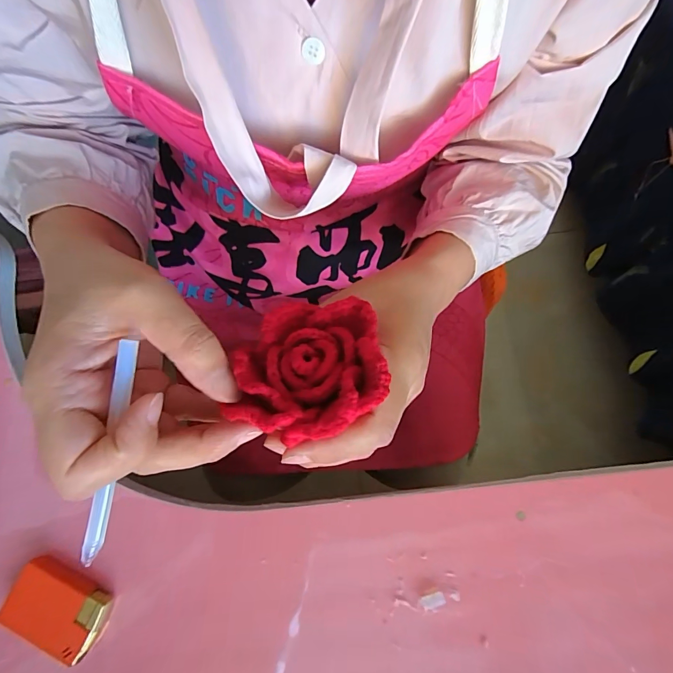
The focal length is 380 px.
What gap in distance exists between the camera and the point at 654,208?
77.0 centimetres

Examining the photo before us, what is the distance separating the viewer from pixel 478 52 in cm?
19.6

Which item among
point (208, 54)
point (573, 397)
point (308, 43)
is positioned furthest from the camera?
point (573, 397)

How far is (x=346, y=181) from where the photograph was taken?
0.205m

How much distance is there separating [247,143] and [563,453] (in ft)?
3.384

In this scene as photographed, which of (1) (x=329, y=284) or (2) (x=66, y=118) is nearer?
(2) (x=66, y=118)

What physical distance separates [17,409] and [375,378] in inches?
26.58

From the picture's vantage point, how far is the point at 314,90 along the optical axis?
8.01 inches

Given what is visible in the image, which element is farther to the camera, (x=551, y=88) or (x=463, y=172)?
(x=463, y=172)

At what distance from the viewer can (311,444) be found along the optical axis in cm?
16.7

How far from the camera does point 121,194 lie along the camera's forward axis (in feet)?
0.873

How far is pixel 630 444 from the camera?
811 mm

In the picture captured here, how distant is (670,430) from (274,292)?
2.667 feet

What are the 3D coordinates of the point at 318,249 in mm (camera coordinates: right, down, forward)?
(-18, -85, 376)

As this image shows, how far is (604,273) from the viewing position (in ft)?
2.943

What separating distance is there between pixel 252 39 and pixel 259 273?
0.235m

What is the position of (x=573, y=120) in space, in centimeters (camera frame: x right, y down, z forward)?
(15.9, -14.6, 25.7)

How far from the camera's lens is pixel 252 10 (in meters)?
0.178

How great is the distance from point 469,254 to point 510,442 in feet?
3.087

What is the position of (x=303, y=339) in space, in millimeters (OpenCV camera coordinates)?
(-17, 1, 191)

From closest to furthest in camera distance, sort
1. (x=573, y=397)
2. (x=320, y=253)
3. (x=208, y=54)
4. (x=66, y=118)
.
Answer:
(x=208, y=54) → (x=66, y=118) → (x=320, y=253) → (x=573, y=397)

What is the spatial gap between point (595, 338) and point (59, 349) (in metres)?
1.073

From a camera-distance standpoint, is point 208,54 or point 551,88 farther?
point 551,88
